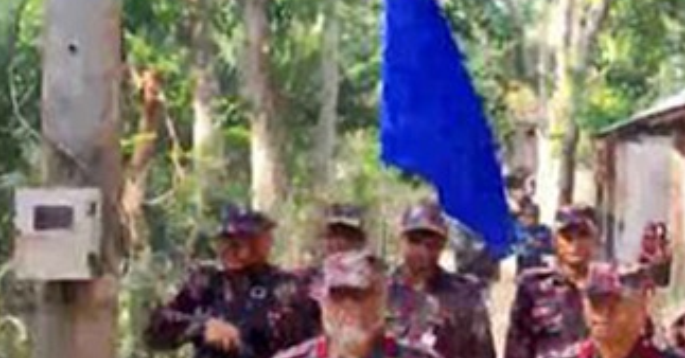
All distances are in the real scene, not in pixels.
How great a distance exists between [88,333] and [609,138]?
26.0m

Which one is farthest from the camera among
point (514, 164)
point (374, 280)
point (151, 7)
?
point (514, 164)

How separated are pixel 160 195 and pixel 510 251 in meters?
4.95

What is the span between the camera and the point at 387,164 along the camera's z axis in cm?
885

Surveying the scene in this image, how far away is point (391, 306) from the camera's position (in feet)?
23.7

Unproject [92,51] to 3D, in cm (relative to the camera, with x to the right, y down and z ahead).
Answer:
(-85, -43, 621)

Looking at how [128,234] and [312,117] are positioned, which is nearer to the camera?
[128,234]

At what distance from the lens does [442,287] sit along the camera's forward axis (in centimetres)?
741

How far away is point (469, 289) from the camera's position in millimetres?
7508

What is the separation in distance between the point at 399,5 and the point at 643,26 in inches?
885

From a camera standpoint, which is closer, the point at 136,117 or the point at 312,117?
the point at 136,117

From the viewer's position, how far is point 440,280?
7.43 m

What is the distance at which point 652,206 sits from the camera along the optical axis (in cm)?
2931

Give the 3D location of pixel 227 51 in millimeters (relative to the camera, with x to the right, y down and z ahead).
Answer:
(-1465, -1631, 23417)

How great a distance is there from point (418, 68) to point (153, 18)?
9.85m

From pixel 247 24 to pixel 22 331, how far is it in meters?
8.94

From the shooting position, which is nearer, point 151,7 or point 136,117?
point 136,117

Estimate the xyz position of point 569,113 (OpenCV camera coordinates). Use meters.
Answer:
(3.92, -1.14, 31.15)

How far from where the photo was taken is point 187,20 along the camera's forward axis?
775 inches

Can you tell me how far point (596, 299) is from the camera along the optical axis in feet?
17.3

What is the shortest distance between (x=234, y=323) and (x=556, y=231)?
61.8 inches

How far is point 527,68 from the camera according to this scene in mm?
48123

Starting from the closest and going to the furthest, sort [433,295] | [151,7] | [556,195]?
[433,295]
[151,7]
[556,195]
